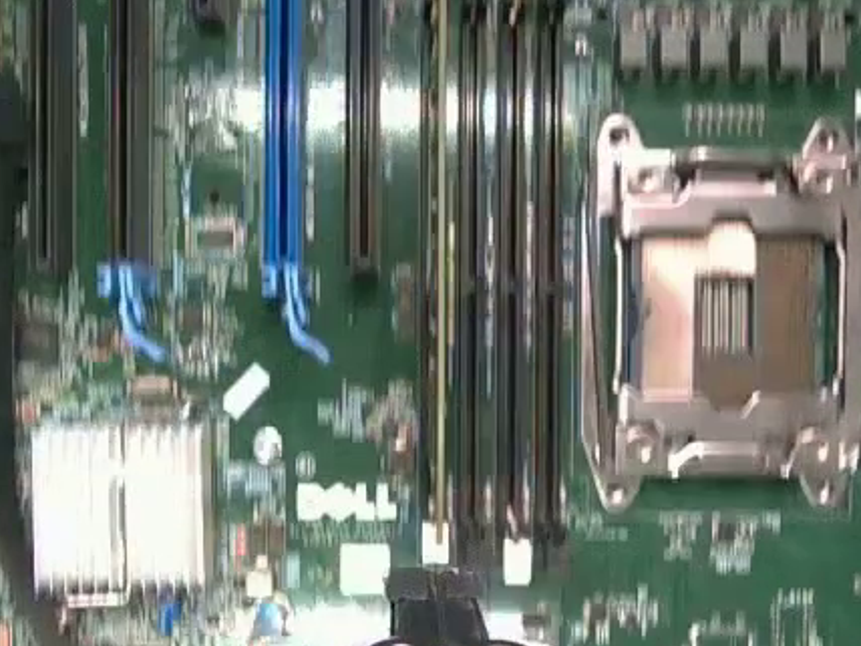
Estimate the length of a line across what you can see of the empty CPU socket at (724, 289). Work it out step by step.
Real size ≈ 8.5 cm
Edge pixels: (724, 151), (724, 475)
Apparent size = 475 - 151 = 324 px
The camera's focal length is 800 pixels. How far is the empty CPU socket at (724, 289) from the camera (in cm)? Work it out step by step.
Depth = focal length × real size / apparent size = 800 × 8.5 / 324 = 21.0 cm
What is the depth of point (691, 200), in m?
0.206
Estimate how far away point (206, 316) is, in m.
0.211
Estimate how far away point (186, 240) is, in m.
0.211
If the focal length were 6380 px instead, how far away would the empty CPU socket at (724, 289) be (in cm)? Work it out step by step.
Depth = focal length × real size / apparent size = 6380 × 8.5 / 324 = 167.4 cm
